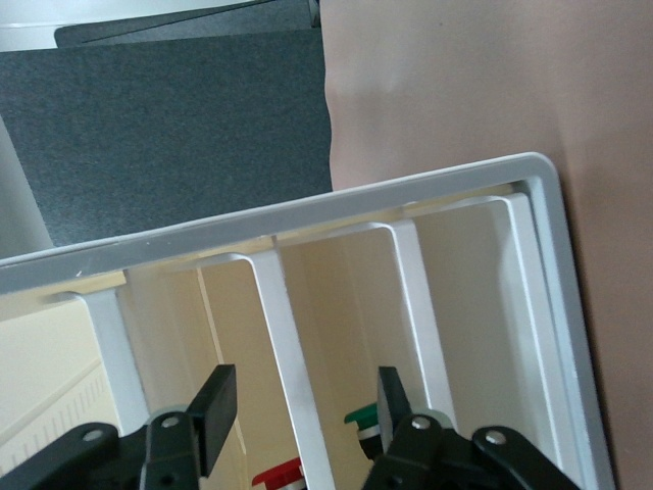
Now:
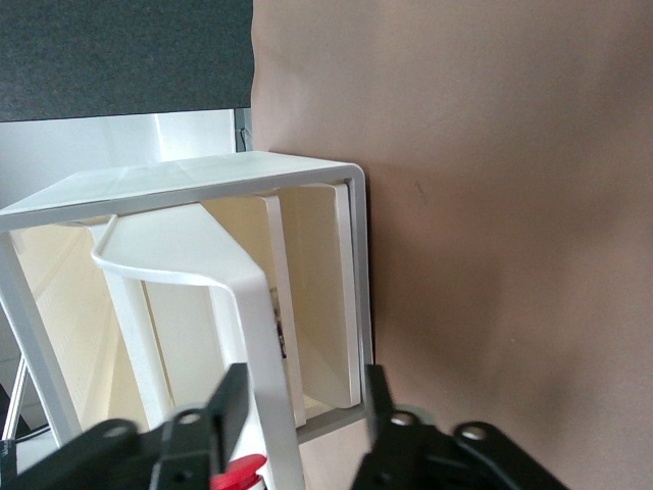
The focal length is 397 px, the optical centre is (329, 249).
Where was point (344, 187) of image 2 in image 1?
[521, 197]
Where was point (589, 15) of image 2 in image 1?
out of view
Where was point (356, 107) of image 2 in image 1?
[513, 76]
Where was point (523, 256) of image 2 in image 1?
out of view
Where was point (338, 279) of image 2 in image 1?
[518, 368]
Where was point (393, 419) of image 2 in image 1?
on the gripper
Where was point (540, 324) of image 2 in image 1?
out of view
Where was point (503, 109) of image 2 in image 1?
out of view
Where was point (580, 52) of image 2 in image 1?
out of view
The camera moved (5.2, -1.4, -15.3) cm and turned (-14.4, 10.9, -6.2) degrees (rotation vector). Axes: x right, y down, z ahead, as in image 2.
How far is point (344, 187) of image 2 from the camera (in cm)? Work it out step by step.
In image 1: (521, 197)
Lens distortion: small
With the camera's turn undone = (521, 197) rotated by (14.4, -10.9, 6.2) degrees = (452, 115)
Disparity in x = 452 - 344 = 108 px
Pixels from centre = 452 - 329 = 123 px
Depth = (focal length * move right - pixels from centre * move ahead) / disparity = (397 * 5.2 - 123 * (-15.3)) / 108 = (2064.4 - (-1881.9)) / 108 = 3946.3 / 108 = 36.5 cm
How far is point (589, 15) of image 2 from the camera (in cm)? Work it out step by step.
In image 1: out of view, so can't triangulate
Depth ≈ 16.6 cm
